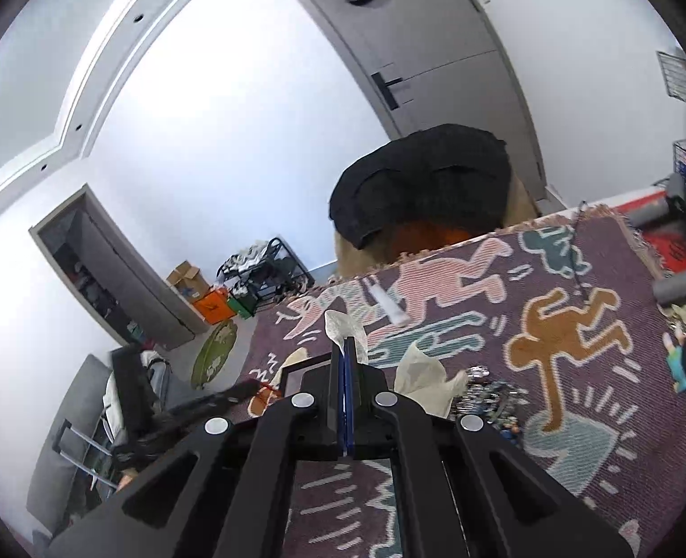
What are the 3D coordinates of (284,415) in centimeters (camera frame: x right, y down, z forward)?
(-1.8, 4.1, 7.5)

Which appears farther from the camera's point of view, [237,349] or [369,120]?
[237,349]

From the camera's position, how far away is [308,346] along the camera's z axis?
1.676 ft

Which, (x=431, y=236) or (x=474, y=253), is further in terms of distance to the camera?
(x=431, y=236)

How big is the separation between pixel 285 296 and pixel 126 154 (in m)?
1.904

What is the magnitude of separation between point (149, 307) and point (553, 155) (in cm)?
381.4

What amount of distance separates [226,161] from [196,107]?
472 millimetres

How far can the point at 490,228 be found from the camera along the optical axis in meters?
0.550

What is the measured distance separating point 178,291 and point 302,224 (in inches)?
63.03

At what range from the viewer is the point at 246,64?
1220 mm

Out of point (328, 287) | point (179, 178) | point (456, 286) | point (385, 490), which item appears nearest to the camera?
point (385, 490)

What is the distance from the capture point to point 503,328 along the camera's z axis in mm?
319

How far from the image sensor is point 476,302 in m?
0.381

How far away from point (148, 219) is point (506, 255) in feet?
9.034

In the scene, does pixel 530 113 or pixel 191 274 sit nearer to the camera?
pixel 530 113

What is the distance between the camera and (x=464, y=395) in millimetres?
282

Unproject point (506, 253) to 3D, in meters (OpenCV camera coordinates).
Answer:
(0.269, -0.041, 0.396)

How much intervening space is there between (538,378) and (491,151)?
1.689ft

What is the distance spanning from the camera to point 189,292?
2482 mm

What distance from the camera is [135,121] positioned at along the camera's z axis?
1440 millimetres

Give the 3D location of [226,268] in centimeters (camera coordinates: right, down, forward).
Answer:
(-92.6, -8.6, 205.9)

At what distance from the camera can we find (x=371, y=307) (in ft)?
1.653

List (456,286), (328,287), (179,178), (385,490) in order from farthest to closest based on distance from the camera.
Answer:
1. (179,178)
2. (328,287)
3. (456,286)
4. (385,490)
